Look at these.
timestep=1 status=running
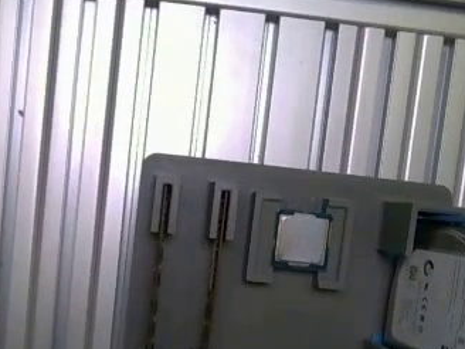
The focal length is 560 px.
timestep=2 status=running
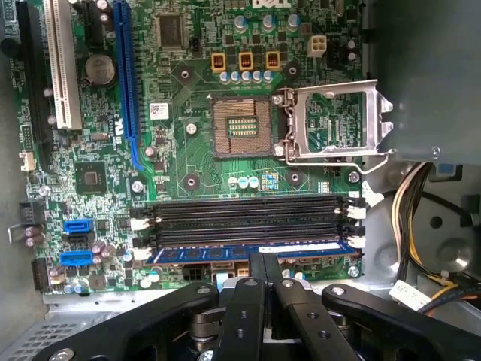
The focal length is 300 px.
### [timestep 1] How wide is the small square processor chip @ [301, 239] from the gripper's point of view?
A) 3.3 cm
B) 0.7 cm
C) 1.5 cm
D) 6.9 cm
A

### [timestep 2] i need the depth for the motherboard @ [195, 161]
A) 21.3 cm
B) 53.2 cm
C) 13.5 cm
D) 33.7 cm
A

